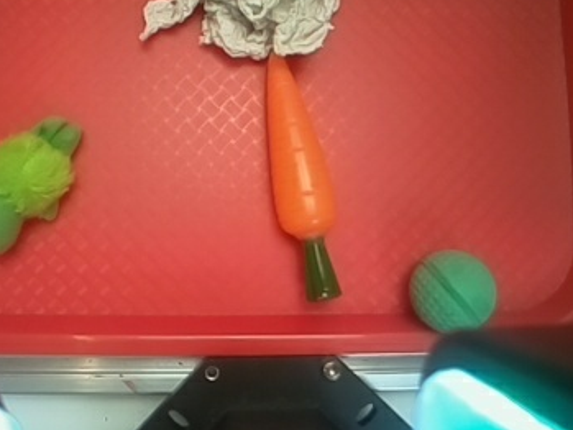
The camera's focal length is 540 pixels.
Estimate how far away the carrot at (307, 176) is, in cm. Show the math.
Actual size: about 2.8 cm
Endpoints: (271, 182), (328, 173)
Size in pixels = sqrt((328 - 271)^2 + (182 - 173)^2) = 58 px
Distance from the camera = focal length * actual size / size in pixels = 540 * 2.8 / 58 = 26.1 cm
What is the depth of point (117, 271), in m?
0.28
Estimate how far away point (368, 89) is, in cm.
28.7
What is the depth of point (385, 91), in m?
0.29
